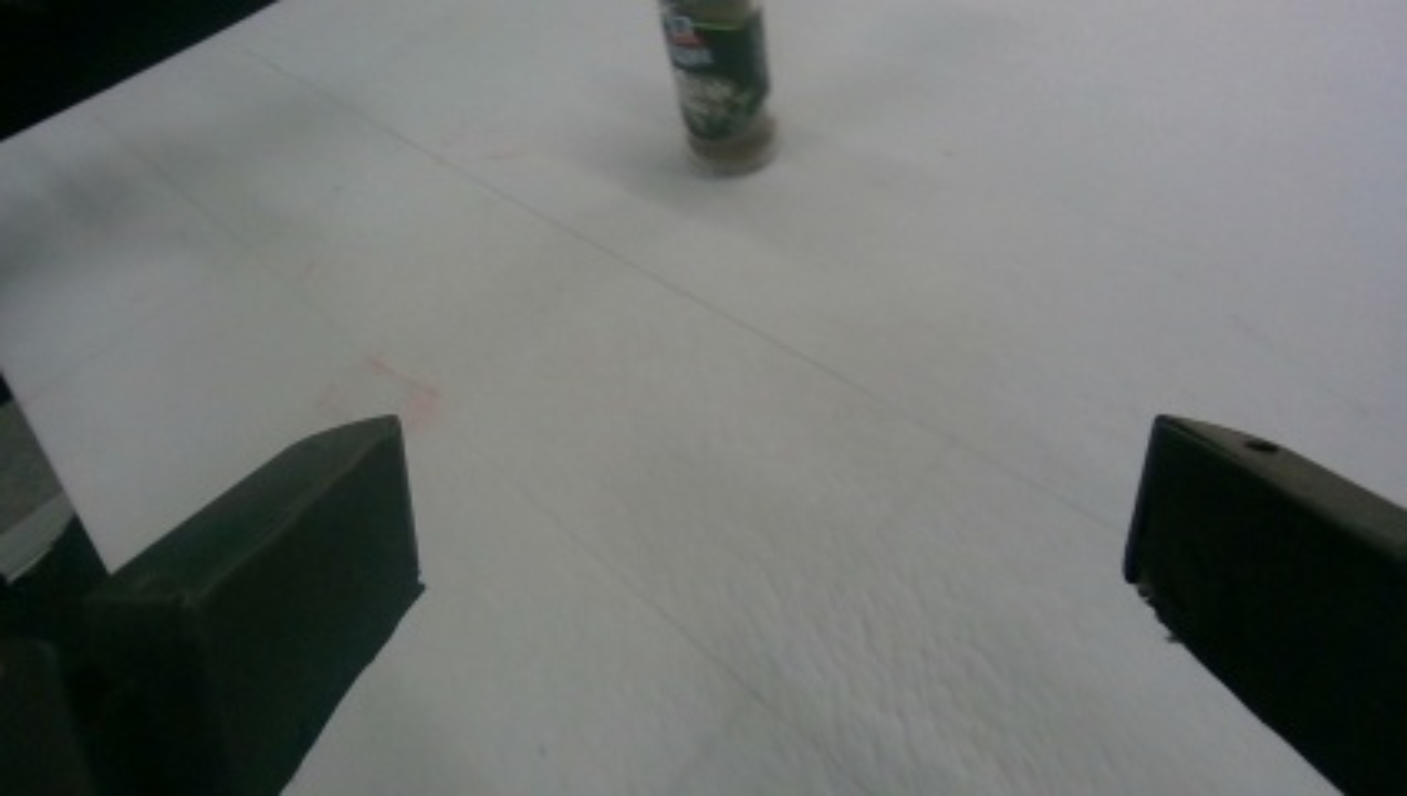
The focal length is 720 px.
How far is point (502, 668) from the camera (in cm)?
19.7
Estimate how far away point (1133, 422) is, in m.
0.21
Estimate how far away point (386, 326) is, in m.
0.29
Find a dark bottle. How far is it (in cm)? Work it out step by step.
Position in the image: (715, 41)
Opposite edges: (677, 90), (769, 79)
Size in the image = √((769 − 677)² + (90 − 79)²) = 93 px
Actual size ≈ 3.6 cm
Depth = focal length × actual size / size in the image = 720 × 3.6 / 93 = 27.9 cm
